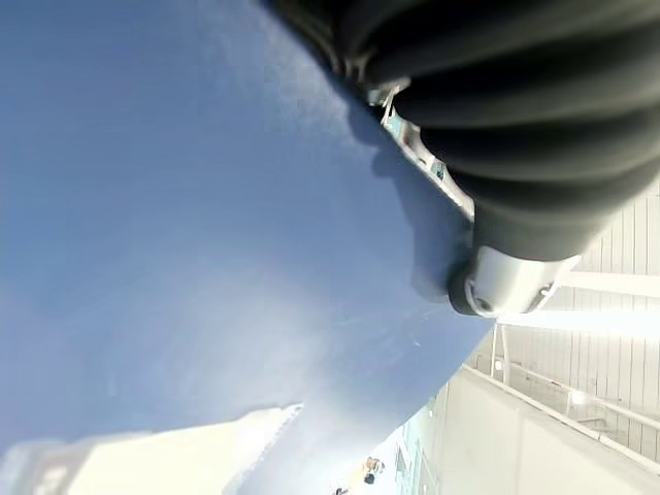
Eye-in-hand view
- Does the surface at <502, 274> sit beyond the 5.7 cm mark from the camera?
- Yes.
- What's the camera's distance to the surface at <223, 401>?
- The surface at <223, 401> lies at roughly 9.2 cm from the camera.
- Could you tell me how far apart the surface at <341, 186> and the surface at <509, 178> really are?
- The surface at <341, 186> and the surface at <509, 178> sit about 3.5 cm from each other.
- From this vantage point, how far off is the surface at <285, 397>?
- The depth of the surface at <285, 397> is 10.3 cm.
